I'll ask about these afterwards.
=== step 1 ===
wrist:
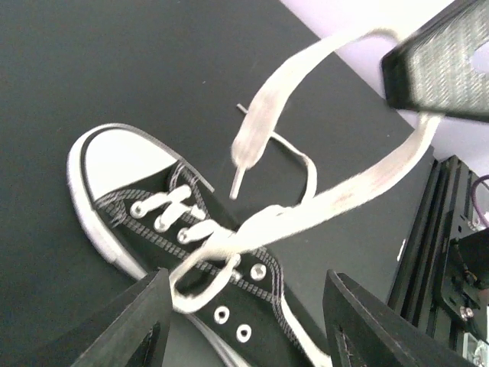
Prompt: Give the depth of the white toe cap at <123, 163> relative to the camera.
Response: approx. 201 mm

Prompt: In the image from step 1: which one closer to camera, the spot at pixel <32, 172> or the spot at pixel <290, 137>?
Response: the spot at pixel <32, 172>

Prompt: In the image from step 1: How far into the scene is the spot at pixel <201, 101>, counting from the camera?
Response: approx. 332 mm

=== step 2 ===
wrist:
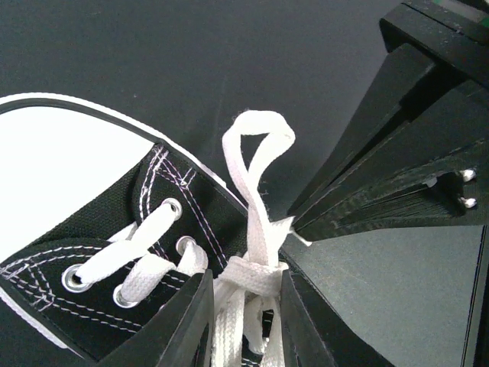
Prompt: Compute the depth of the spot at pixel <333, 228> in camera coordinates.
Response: approx. 123 mm

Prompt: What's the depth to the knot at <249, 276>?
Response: approx. 94 mm

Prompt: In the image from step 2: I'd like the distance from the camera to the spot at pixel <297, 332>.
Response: approx. 69 mm

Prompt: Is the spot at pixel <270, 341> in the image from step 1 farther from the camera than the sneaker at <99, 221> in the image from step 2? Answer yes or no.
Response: yes

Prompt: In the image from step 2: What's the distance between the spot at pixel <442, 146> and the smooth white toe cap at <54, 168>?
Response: approx. 126 mm

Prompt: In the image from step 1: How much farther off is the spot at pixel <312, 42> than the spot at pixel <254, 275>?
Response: approx. 400 mm

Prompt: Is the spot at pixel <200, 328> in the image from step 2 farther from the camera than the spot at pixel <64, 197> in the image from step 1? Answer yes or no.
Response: no

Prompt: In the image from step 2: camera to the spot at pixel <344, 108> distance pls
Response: approx. 216 mm

